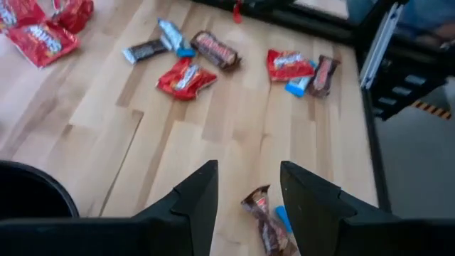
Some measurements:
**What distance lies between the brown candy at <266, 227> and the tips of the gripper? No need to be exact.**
Approximately 19cm.

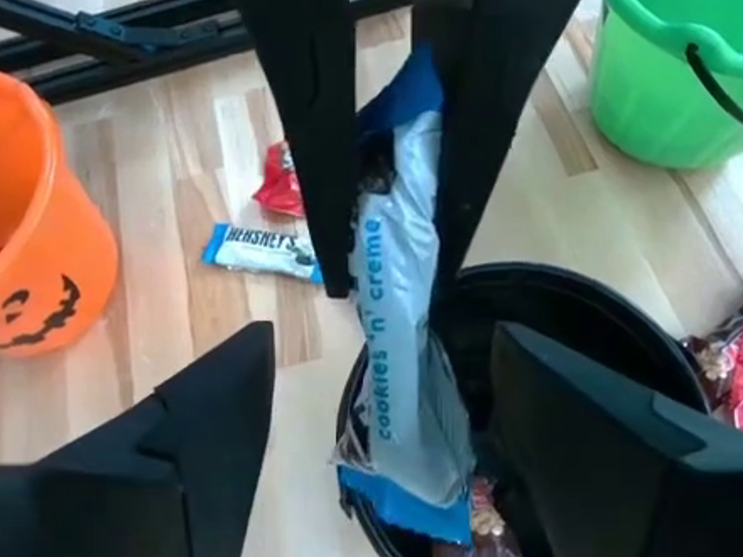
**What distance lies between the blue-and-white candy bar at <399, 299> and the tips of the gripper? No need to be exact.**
Approximately 2cm.

